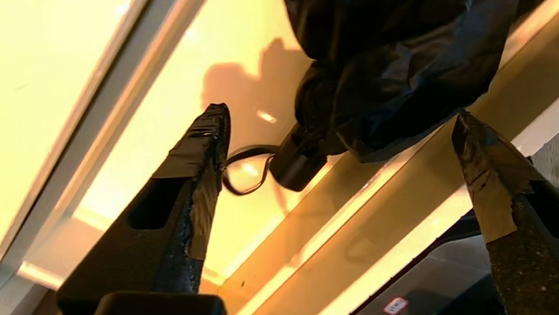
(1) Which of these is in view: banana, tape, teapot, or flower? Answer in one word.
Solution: Tape
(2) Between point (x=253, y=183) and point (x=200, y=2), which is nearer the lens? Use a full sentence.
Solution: Weighing point (x=200, y=2) against point (x=253, y=183) for camera distance, the nearer is point (x=200, y=2).
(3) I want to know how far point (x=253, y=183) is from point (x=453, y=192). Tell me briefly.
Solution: The distance separating point (x=253, y=183) and point (x=453, y=192) is roughly 20.1 centimetres.
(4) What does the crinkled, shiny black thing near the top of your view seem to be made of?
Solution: It seems to be made of thin black plastic or a similar shiny material.
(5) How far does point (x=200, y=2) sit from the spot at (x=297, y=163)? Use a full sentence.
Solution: The Euclidean distance from the spot at (x=297, y=163) to point (x=200, y=2) measures 14.0 centimetres.
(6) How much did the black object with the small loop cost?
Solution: Can't tell from the photo.
